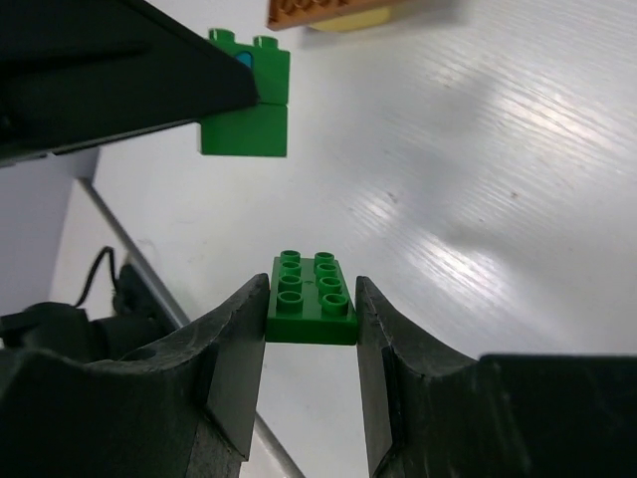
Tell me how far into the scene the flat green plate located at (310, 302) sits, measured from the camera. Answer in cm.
About 13.9 centimetres.
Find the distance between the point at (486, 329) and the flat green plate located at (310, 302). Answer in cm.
About 13.6 centimetres.
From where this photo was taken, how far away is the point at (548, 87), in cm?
About 20.1 centimetres.
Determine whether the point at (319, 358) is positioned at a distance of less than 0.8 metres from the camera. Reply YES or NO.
YES.
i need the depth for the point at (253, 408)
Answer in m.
About 0.116 metres.
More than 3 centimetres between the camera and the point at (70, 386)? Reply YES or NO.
YES.
